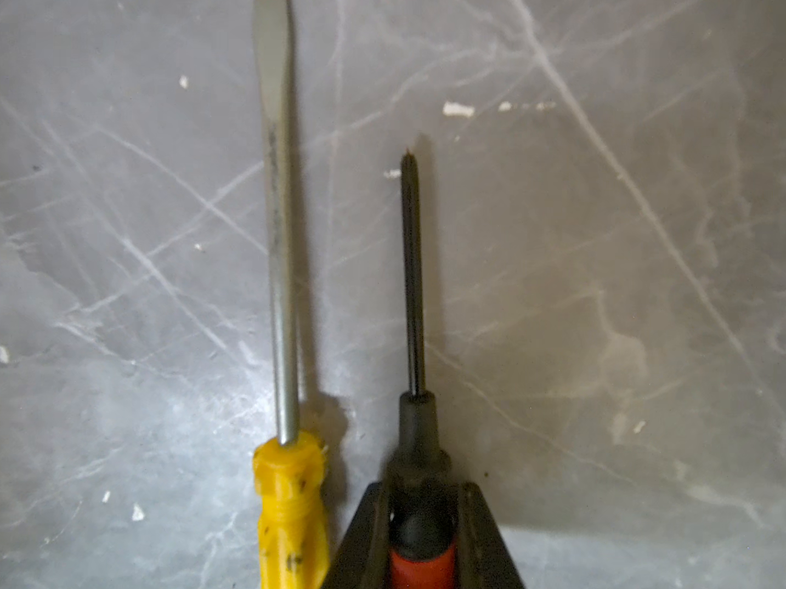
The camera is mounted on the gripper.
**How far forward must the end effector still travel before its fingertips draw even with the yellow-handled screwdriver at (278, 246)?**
approximately 1.7 centimetres

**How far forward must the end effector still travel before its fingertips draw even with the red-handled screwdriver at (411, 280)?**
approximately 1.2 centimetres

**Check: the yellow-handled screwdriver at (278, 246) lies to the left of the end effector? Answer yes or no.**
yes

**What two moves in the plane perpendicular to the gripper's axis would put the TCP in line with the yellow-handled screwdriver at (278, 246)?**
left: 3.1 centimetres and up: 5.9 centimetres

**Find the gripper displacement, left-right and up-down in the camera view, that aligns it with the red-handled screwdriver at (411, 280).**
left: 0.0 centimetres and up: 5.3 centimetres

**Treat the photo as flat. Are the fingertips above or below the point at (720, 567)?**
above

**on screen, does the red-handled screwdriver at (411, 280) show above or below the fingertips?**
above

